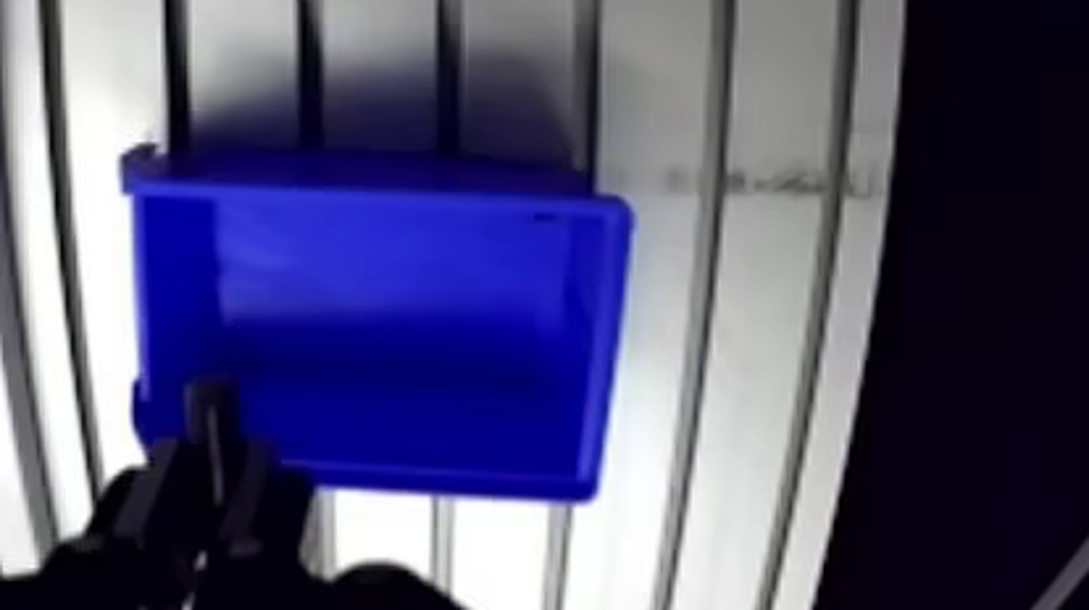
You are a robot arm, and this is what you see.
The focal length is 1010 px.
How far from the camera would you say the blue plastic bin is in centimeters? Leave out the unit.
38.6
